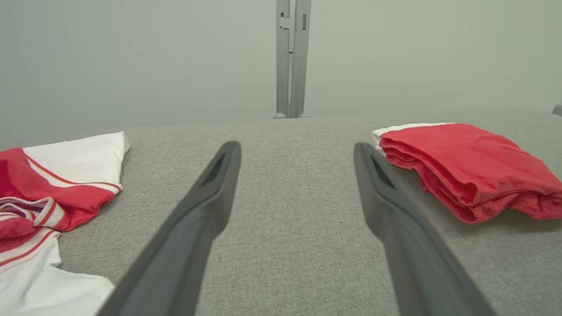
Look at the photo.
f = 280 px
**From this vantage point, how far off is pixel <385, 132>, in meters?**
From the viewpoint of this photo, pixel <385, 132> is 0.34m away.

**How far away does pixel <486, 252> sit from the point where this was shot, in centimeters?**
Seen from the camera, pixel <486, 252> lies at a depth of 24cm.

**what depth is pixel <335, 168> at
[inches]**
Pixel <335, 168> appears at a camera distance of 13in.

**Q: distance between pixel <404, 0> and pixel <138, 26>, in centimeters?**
In the real scene, pixel <404, 0> and pixel <138, 26> are separated by 65cm, point to point.

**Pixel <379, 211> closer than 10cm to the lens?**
yep

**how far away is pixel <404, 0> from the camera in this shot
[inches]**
In this image, the depth of pixel <404, 0> is roughly 26in.

